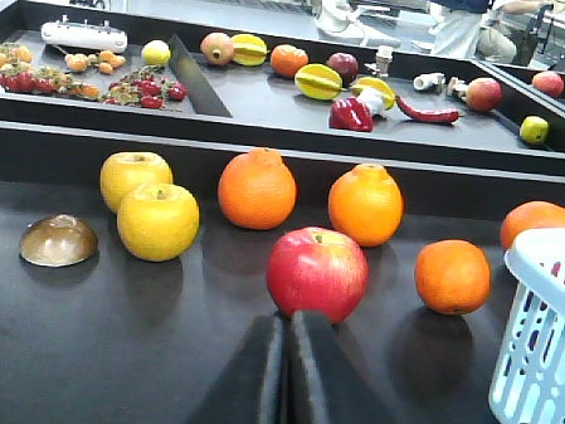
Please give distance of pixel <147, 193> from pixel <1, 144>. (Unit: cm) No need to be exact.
Around 23 cm.

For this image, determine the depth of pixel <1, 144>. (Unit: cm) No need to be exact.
74 cm, roughly.

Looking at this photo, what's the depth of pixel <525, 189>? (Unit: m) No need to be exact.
Depth: 0.89 m.

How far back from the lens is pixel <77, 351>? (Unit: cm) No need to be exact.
About 50 cm.

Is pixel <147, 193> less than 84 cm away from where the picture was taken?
yes

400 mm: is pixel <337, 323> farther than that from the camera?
yes

